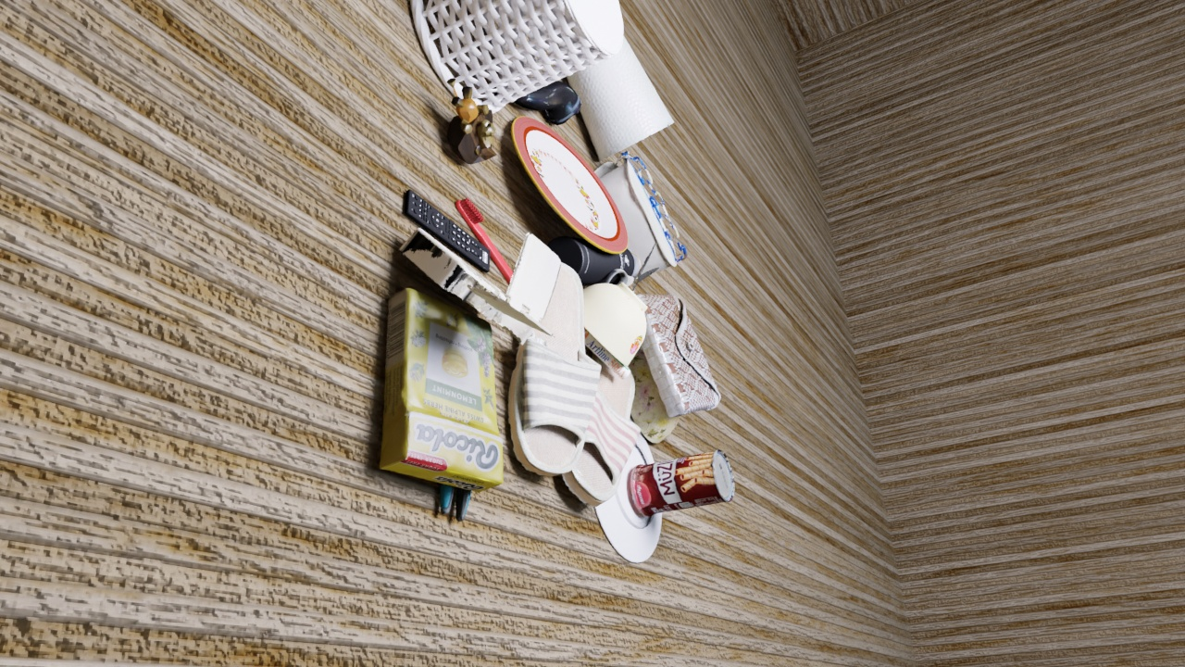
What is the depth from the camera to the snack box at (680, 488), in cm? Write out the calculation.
Opposite edges: (628, 494), (732, 474)
Real size parallel to the image plane ≈ 14.1 cm
Size in the image = √((732 - 628)² + (494 - 474)²) = 106 px
Focal length ≈ 850 px
Distance = focal length · real size / size in the image = 850 · 14.1 / 106 = 113.1 cm
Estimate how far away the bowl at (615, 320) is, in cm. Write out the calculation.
Opposite edges: (622, 283), (623, 366)
Real size parallel to the image plane ≈ 10.9 cm
Size in the image = √((623 - 622)² + (366 - 283)²) = 83 px
Distance = focal length · real size / size in the image = 850 · 10.9 / 83 = 111.6 cm
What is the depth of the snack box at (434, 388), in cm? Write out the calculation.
Opposite edges: (449, 304), (440, 483)
Real size parallel to the image plane ≈ 17.0 cm
Size in the image = √((449 - 440)² + (483 - 304)²) = 179 px
Distance = focal length · real size / size in the image = 850 · 17.0 / 179 = 80.7 cm
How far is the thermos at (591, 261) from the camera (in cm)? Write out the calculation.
Opposite edges: (548, 246), (635, 266)
Real size parallel to the image plane ≈ 12.5 cm
Size in the image = √((635 - 548)² + (266 - 246)²) = 89 px
Distance = focal length · real size / size in the image = 850 · 12.5 / 89 = 119.4 cm
